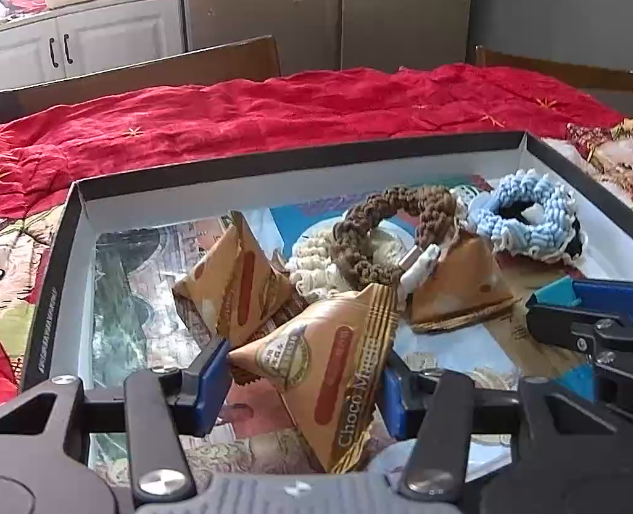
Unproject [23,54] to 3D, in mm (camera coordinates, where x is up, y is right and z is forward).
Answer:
(718, -1046, 1283)

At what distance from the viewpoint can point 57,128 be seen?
0.40 metres

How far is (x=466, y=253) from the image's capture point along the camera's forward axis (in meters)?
0.20

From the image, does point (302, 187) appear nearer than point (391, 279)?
No

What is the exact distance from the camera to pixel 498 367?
19.1 centimetres

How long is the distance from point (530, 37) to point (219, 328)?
1393mm

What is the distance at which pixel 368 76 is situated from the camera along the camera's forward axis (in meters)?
0.51

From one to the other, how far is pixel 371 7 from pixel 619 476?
55.88 inches

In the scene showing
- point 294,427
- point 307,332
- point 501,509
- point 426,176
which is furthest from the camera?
point 426,176

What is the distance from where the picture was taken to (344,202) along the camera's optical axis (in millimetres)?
285

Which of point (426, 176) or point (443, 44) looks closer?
point (426, 176)

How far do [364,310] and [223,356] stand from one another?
4.4 cm

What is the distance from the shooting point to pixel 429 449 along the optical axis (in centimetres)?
7.1

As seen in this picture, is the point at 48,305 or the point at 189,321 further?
the point at 189,321

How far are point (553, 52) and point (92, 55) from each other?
1519mm

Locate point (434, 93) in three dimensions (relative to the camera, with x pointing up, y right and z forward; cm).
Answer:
(18.0, 13.2, 47.6)

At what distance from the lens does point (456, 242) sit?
0.20m

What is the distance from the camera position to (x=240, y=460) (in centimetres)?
15.5

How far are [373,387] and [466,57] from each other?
1608 mm

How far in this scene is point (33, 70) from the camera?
52.37 inches

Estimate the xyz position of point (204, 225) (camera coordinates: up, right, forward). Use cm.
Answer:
(1.8, -6.5, 26.3)

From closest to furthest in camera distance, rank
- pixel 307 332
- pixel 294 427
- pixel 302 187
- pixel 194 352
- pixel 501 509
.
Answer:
pixel 501 509, pixel 307 332, pixel 294 427, pixel 194 352, pixel 302 187

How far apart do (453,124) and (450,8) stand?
3.782 feet
